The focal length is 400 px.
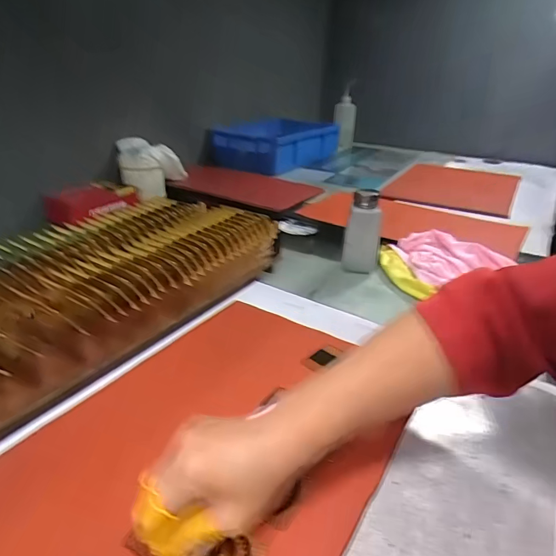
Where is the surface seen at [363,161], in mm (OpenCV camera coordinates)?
(276, -375, 1297)

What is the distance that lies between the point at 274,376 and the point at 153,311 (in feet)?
0.50

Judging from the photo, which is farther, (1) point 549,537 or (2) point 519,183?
(2) point 519,183

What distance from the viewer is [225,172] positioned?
105.6cm

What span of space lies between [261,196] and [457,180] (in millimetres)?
582

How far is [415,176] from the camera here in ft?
3.79

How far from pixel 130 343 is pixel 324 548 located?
10.81 inches

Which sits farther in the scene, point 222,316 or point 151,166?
point 151,166

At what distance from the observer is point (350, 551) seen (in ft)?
0.90

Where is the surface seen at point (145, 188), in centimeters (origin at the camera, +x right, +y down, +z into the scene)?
(-32.4, -21.8, 98.2)

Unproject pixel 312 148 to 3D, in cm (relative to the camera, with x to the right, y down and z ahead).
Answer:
(10.9, -40.4, 125.7)

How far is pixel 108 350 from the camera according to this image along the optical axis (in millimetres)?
414

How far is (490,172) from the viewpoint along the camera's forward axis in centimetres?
118.1

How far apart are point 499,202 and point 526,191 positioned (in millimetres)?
97

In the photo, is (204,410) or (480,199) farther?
(480,199)

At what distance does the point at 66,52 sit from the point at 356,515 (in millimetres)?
1464

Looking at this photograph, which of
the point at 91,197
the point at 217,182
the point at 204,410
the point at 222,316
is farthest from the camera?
the point at 217,182

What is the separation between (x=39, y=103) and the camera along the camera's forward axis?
1.08 m

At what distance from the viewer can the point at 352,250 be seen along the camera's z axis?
65.2 cm

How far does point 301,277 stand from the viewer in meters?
0.63

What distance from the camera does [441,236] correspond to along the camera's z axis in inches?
26.20

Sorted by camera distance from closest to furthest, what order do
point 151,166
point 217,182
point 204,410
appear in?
1. point 204,410
2. point 151,166
3. point 217,182

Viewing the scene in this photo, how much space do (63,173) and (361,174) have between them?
88.8 centimetres
